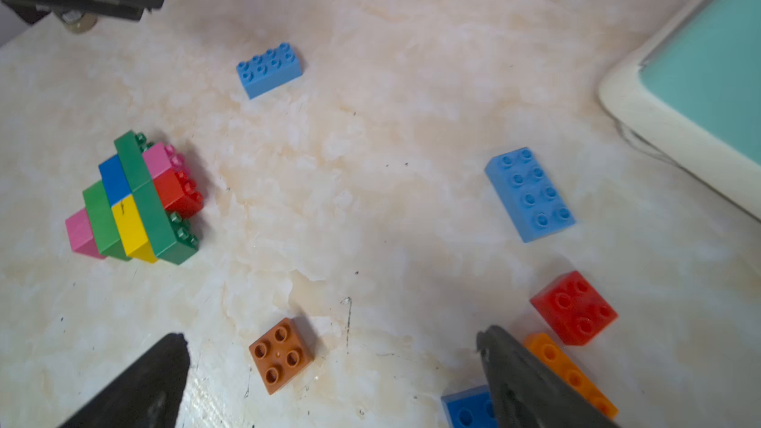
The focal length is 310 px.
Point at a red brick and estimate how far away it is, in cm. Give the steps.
Pixel: (574, 306)
Opposite edges: (551, 327), (596, 291)
Apparent size = √((596 − 551)² + (327 − 291)²) = 58 px
Actual size ≈ 3.6 cm
Depth = focal length × actual size / apparent size = 310 × 3.6 / 58 = 19.2 cm
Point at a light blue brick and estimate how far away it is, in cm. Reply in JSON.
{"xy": [529, 192], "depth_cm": 23.1}
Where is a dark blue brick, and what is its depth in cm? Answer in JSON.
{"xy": [470, 421], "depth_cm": 18.0}
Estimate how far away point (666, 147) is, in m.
0.237
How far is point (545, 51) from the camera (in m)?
0.320
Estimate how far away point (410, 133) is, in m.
0.294
